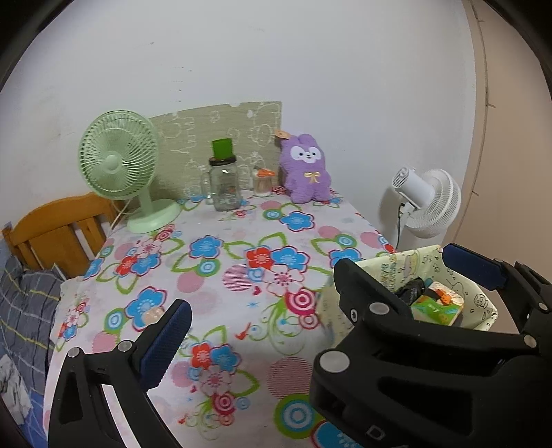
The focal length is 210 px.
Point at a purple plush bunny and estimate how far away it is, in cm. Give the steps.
Position in the image: (305, 172)
Endpoints: (285, 173), (325, 165)
Span in pixels = √((325 - 285)² + (173 - 165)²) = 41 px
True span ≈ 11.7 cm
Distance from the camera = focal length × true span / span in pixels = 210 × 11.7 / 41 = 59.9 cm
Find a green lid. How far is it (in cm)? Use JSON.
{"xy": [222, 149], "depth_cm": 47.2}
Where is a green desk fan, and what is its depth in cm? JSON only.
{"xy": [117, 162], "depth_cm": 32.6}
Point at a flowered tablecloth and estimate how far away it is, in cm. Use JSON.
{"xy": [221, 276], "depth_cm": 35.7}
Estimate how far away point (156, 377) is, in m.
0.067
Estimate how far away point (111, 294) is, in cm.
30.6
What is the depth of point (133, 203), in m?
0.594
